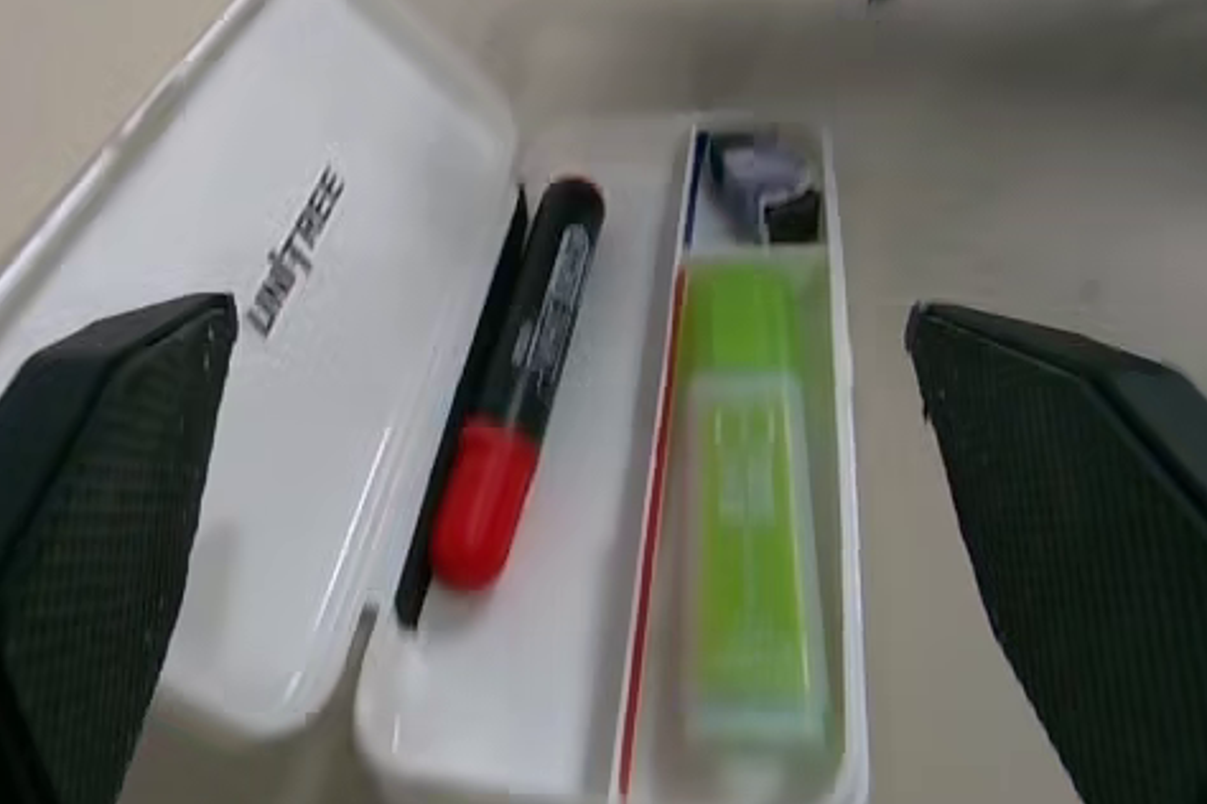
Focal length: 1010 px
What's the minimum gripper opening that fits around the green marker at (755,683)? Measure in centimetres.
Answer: Just about 2.3 centimetres.
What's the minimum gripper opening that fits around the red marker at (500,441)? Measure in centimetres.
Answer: Just about 1.6 centimetres.
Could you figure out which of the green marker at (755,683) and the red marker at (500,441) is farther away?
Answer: That's the red marker.
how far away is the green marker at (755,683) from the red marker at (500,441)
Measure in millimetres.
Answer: My estimate is 70 millimetres.
